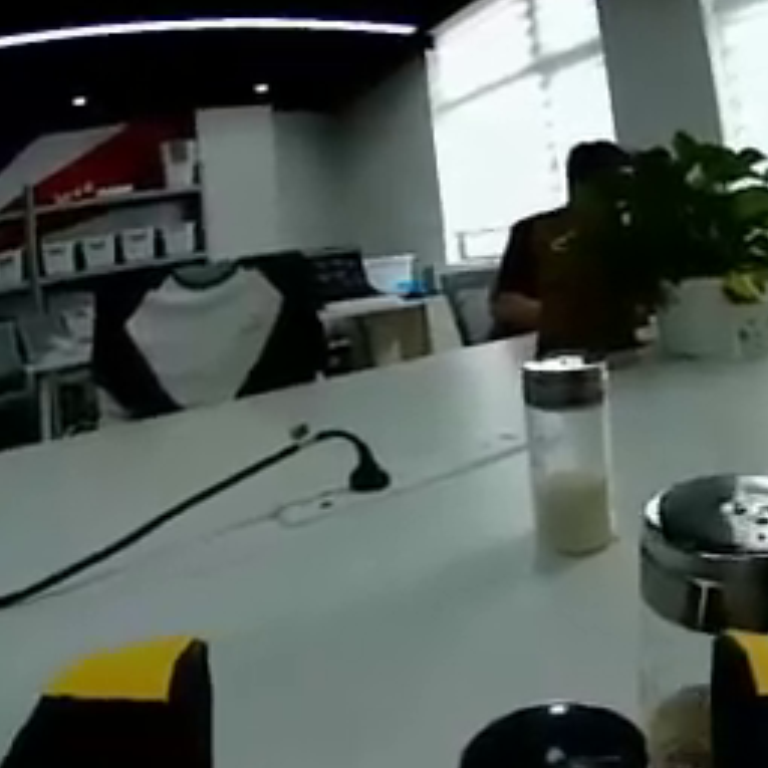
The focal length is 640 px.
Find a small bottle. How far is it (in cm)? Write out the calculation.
Location: (570, 444)
Edge pixels: (531, 457), (610, 454)
Size in the image = √((610 − 531)² + (457 − 454)²) = 79 px
Real size ≈ 4.9 cm
Depth = focal length × real size ÷ size in the image = 640 × 4.9 ÷ 79 = 39.7 cm
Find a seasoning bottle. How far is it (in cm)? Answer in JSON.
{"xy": [736, 549], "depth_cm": 13.9}
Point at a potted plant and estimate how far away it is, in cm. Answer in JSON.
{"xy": [697, 236], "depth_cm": 93.8}
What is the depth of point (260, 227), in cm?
495.4
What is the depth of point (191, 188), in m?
4.56
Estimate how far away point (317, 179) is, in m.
5.30
